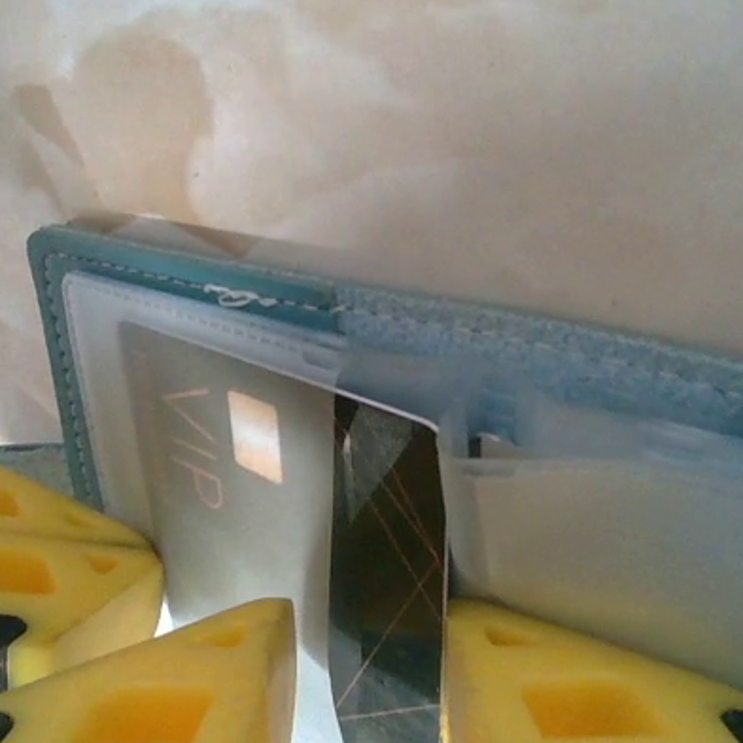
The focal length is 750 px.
Q1. State the lateral offset of the thin credit card with respect to the gripper tips. In cm, please.
A1. left: 0.9 cm

Q2. How far must the jaws travel forward to reach the level of the thin credit card? In cm, please.
A2. 0.7 cm

Q3. vertical offset, wrist-cam image, gripper line to the thin credit card
In cm, please.
A3. up: 1.7 cm

